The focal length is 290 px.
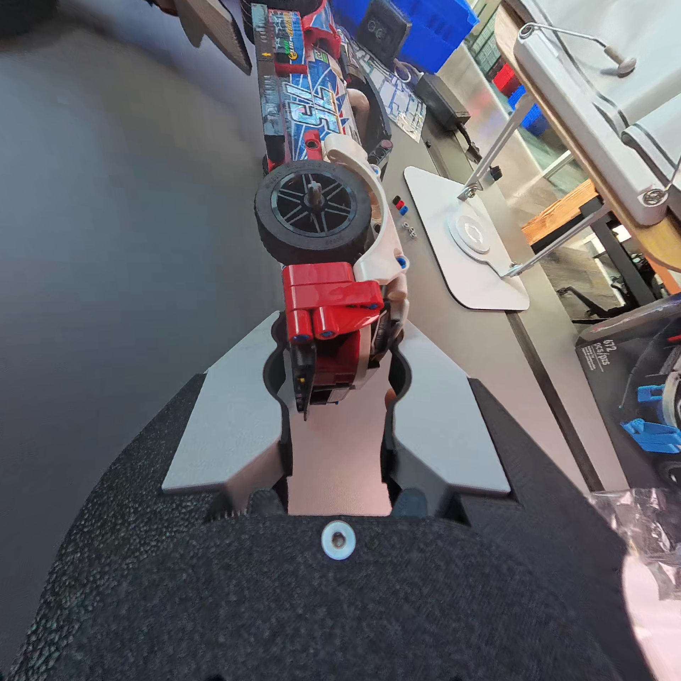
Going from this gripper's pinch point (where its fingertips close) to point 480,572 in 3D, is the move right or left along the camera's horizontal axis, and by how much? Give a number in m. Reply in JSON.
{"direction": "right", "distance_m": 0.022}

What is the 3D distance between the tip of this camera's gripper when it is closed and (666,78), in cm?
31.2

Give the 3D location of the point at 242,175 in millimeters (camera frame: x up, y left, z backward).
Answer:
(148, 87, -255)

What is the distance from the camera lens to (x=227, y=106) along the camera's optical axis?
0.918ft

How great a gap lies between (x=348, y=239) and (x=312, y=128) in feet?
0.23

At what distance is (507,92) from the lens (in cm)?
404.3

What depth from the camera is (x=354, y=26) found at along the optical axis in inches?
20.22

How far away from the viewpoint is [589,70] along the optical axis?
24.1cm

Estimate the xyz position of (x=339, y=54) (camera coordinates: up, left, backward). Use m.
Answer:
(0.169, 0.001, -0.169)

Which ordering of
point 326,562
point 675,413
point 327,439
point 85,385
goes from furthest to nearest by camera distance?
point 675,413 → point 327,439 → point 85,385 → point 326,562

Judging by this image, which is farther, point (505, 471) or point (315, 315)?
point (315, 315)

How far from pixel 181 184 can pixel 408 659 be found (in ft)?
0.91

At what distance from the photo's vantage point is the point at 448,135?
1.732ft

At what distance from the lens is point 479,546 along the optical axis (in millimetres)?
49

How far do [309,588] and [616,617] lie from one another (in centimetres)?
4.8

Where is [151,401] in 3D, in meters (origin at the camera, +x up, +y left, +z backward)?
(-0.034, 0.105, -0.158)

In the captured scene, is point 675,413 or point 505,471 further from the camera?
point 675,413

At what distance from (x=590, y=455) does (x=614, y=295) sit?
3535 millimetres

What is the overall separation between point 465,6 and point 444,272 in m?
0.63

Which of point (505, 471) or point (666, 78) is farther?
point (666, 78)

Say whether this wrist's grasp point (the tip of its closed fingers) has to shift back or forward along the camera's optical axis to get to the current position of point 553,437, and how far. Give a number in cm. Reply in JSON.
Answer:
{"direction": "forward", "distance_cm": 16.2}

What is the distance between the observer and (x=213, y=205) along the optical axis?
0.746ft

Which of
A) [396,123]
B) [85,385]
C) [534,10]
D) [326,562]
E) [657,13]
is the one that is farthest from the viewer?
[396,123]

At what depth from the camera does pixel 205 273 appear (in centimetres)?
20.2

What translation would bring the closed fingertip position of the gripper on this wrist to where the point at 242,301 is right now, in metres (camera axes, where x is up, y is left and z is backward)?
(0.014, 0.071, -0.054)

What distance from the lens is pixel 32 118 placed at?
18.8cm

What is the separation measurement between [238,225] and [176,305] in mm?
88
